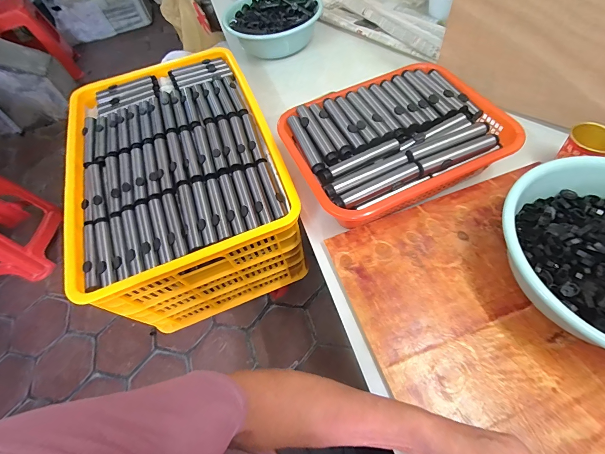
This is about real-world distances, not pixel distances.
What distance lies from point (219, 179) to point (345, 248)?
11.13 inches

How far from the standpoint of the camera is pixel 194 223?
0.556 metres

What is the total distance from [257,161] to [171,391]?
44.1 centimetres

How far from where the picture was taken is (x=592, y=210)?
450 mm

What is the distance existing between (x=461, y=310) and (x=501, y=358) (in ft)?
0.247

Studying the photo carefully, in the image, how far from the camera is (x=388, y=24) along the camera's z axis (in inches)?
34.24

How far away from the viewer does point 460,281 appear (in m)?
0.488

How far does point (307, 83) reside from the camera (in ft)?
2.809

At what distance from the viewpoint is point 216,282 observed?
665 millimetres

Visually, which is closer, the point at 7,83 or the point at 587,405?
the point at 587,405

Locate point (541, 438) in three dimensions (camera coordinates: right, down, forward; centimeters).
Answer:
(28.9, 25.5, 37.9)

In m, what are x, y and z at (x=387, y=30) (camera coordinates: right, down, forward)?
(0.251, -0.583, 0.875)

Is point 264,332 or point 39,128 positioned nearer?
point 264,332

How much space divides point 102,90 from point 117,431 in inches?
32.68

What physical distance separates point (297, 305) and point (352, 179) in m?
0.778

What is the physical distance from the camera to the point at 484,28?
59.5 centimetres

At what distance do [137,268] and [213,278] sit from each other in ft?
0.480

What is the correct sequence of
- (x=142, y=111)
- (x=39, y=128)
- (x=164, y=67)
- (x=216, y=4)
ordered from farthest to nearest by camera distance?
(x=39, y=128) > (x=216, y=4) > (x=164, y=67) > (x=142, y=111)

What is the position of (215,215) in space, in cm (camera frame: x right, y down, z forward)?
(-15.8, -2.1, 55.9)

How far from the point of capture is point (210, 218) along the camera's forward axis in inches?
21.94

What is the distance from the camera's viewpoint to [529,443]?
379mm

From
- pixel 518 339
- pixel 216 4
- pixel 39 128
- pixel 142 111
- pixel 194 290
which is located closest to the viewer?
pixel 518 339

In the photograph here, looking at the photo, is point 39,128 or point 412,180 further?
point 39,128
